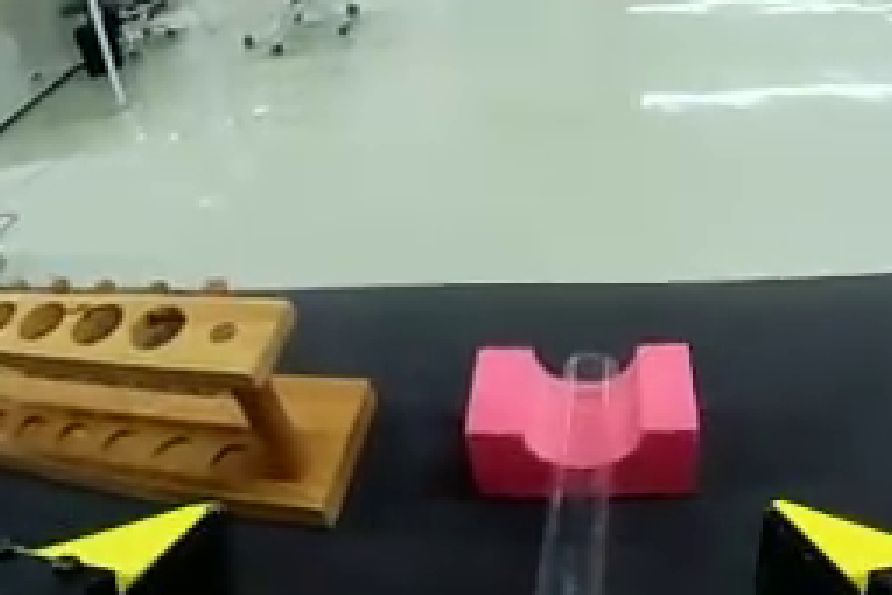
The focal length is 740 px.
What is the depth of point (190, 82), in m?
3.14
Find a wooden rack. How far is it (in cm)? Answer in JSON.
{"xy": [180, 432], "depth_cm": 28.7}
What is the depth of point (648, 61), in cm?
269.3
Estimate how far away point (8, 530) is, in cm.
25.8
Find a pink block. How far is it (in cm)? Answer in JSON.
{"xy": [638, 432], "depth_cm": 24.1}
